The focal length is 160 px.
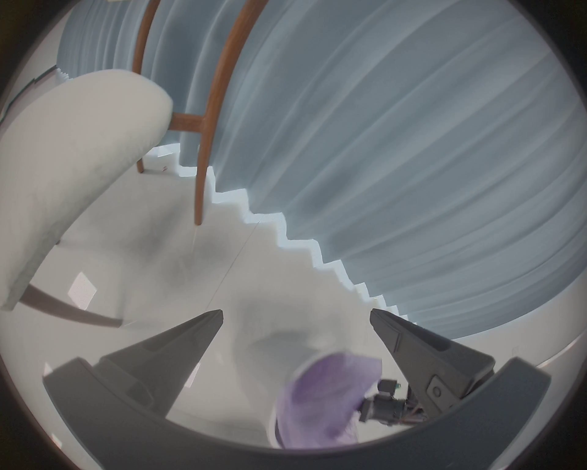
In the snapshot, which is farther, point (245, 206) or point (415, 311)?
point (415, 311)

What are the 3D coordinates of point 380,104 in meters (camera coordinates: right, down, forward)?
(0.219, -0.327, 0.294)

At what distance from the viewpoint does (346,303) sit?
0.774 metres

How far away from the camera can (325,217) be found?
1.784 ft

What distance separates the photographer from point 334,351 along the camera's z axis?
1.995ft

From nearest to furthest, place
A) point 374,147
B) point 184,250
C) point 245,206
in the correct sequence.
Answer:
1. point 374,147
2. point 184,250
3. point 245,206

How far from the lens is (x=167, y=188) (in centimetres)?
50.7

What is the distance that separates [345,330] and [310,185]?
0.697m

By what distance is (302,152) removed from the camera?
0.408 meters

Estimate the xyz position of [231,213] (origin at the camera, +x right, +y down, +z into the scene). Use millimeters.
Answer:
(-256, -90, 632)

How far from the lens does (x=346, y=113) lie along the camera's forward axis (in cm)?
31.5

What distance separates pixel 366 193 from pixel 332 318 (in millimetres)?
570

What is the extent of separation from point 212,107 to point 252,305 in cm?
56.4

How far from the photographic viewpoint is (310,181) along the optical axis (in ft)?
1.852

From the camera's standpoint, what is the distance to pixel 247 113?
14.05 inches

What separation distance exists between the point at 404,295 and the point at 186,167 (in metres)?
1.362

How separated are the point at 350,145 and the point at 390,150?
0.433 ft

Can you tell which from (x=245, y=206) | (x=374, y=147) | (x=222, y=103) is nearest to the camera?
(x=222, y=103)

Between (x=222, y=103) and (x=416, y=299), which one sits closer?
(x=222, y=103)

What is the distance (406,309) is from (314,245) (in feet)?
2.811

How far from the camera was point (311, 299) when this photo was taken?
669 mm

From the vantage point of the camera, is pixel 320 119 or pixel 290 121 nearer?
pixel 320 119

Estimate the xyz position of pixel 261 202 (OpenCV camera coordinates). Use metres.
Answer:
(-0.120, -0.122, 0.590)
